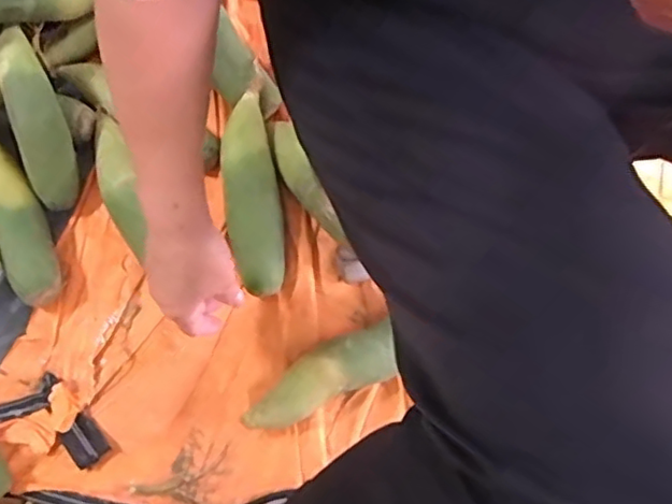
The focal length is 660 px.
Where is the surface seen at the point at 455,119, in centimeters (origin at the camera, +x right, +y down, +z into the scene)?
(5.1, -5.9, 32.1)

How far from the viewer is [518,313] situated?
11.54 inches

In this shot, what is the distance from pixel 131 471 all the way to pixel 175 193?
1.033 ft

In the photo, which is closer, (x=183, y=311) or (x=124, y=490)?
(x=183, y=311)

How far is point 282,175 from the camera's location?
26.78 inches

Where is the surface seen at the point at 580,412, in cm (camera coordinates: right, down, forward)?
(8.7, 6.0, 26.3)

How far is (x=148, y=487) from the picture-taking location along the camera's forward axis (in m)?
0.598

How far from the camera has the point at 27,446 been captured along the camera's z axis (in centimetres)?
58.9

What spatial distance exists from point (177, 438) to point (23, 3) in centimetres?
45.3

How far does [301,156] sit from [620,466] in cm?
49.2

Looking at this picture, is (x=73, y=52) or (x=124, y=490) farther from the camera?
(x=73, y=52)

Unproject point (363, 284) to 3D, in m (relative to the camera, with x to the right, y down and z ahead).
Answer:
(0.023, 0.034, 0.691)

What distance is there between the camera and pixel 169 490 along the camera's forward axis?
60.0 cm

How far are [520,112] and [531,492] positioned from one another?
16.5cm

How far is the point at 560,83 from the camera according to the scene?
324 millimetres

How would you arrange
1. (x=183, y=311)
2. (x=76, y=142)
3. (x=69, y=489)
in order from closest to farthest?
(x=183, y=311), (x=69, y=489), (x=76, y=142)

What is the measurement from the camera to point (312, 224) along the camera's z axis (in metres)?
0.703

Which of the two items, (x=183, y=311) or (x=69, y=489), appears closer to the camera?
(x=183, y=311)

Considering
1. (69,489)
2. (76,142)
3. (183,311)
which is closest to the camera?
(183,311)

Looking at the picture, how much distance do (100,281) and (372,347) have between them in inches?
11.17

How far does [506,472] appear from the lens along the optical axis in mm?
251

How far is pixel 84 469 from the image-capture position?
589 millimetres

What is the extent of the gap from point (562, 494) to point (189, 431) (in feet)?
1.473
